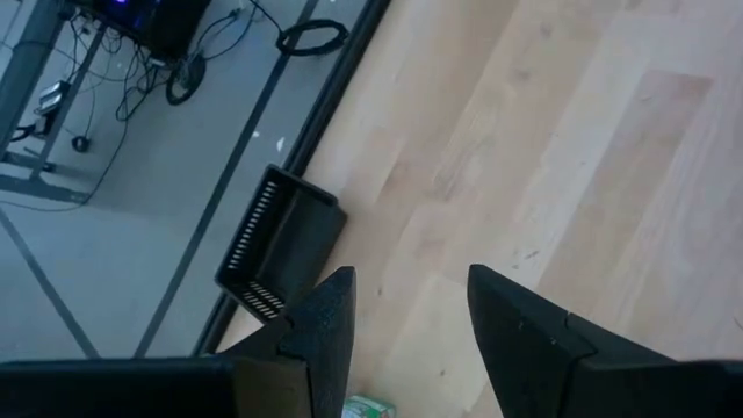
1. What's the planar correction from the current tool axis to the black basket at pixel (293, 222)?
11.2 cm left, 11.5 cm down.
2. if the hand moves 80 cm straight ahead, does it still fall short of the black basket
No.
